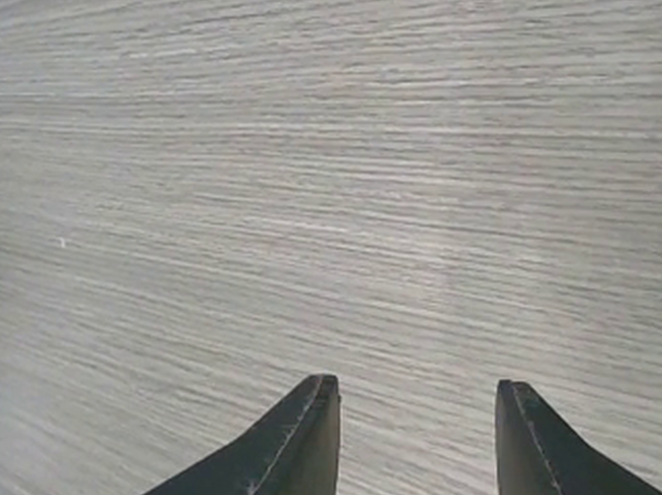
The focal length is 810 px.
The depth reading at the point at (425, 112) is 21 centimeters.
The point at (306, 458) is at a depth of 10 centimeters.
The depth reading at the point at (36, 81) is 35 centimeters.
